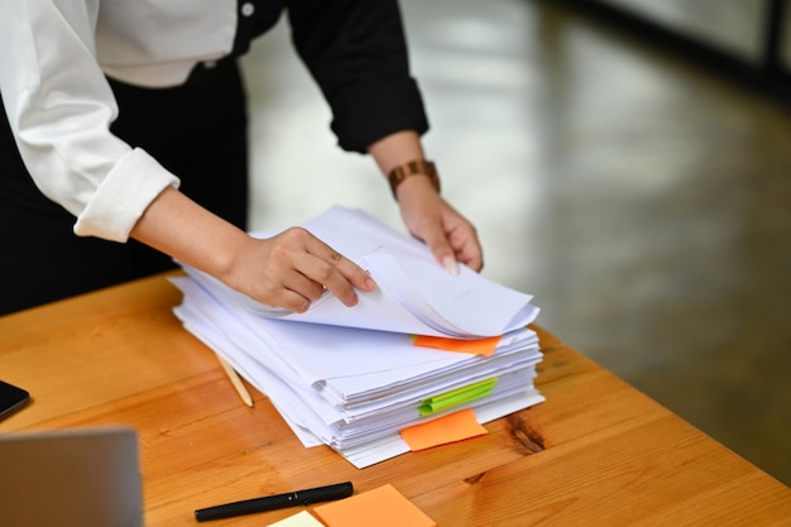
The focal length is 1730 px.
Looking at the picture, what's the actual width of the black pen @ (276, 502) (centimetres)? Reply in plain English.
Measured across, the black pen @ (276, 502) comes to 1.1 cm.
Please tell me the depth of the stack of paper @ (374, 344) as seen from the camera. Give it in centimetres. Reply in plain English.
From the viewpoint of this photo, the stack of paper @ (374, 344) is 155.5 cm away.
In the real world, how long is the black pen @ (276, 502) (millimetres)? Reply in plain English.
The real-world length of the black pen @ (276, 502) comes to approximately 130 mm.
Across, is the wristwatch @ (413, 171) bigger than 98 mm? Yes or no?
no
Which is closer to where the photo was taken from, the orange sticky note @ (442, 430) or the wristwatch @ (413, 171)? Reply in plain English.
Out of the orange sticky note @ (442, 430) and the wristwatch @ (413, 171), closest to the camera is the orange sticky note.
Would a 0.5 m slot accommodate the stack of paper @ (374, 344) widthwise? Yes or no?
yes
